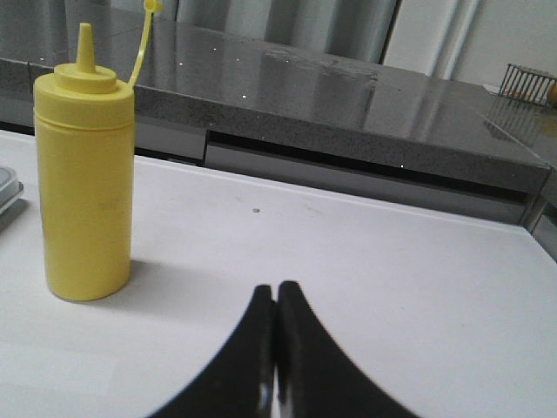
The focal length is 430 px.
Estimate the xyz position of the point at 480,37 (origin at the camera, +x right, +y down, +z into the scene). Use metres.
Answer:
(0.515, -0.405, 1.087)

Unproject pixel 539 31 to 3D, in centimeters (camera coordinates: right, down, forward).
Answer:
(66.0, -41.9, 108.2)

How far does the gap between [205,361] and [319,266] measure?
0.167 meters

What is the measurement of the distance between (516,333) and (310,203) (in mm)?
265

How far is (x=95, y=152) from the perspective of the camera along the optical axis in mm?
280

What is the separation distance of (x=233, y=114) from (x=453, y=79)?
2.649 feet

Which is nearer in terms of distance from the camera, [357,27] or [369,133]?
[369,133]

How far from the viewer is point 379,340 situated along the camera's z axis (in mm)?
360

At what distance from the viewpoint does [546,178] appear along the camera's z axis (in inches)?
22.39

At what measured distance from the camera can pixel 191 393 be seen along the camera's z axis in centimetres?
6.7

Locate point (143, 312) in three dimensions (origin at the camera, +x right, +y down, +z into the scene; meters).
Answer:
(-0.104, 0.088, 0.337)

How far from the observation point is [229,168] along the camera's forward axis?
0.597 meters

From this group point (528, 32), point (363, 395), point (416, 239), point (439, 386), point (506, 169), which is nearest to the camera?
point (363, 395)

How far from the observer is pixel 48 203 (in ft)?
0.974

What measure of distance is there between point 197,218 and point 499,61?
3.260 feet

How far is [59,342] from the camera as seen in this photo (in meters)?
0.298

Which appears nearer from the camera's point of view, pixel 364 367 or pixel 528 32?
pixel 364 367

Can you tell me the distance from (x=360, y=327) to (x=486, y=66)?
0.994 m

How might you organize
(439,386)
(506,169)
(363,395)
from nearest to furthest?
(363,395) < (439,386) < (506,169)

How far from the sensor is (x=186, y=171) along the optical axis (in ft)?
1.876

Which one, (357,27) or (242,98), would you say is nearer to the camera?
(242,98)

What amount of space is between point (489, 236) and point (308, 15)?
30.52 inches

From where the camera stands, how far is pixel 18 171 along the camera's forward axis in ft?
1.623
